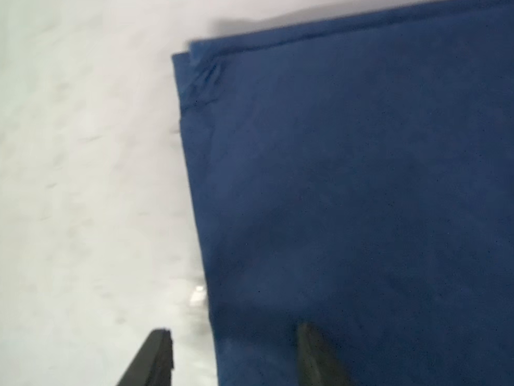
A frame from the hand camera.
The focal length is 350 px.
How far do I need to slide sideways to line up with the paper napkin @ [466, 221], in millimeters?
52 millimeters right

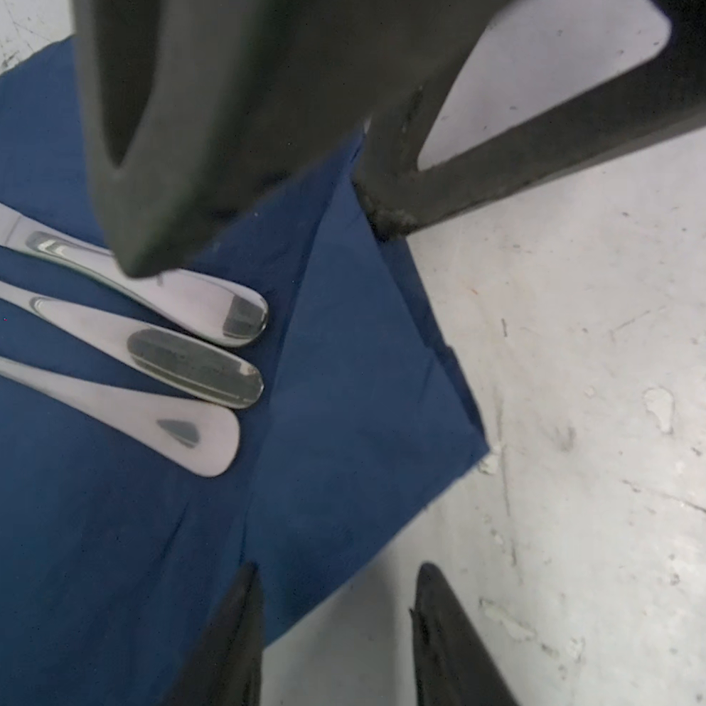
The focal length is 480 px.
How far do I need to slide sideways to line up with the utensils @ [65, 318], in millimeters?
82 millimeters left

